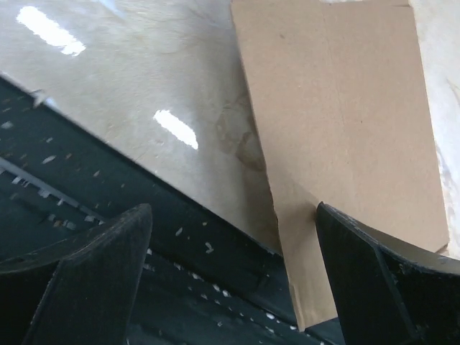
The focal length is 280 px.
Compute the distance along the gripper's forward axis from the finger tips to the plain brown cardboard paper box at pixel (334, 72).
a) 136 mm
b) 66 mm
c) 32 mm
b

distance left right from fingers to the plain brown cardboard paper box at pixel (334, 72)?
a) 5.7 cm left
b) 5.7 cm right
b

